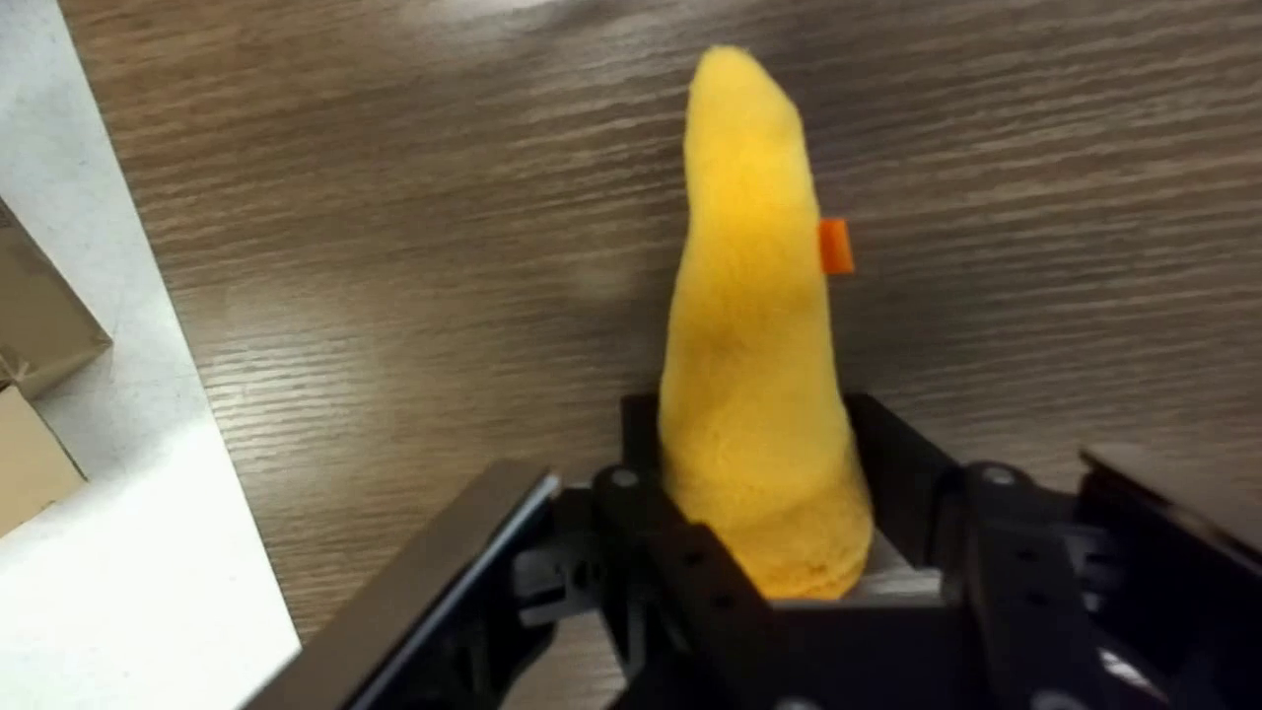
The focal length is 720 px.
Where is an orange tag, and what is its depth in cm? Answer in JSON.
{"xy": [836, 247], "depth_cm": 15.2}
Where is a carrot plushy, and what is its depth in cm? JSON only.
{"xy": [750, 296], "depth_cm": 14.0}
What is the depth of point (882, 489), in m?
0.149
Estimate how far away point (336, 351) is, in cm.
18.8
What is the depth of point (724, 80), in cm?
14.1
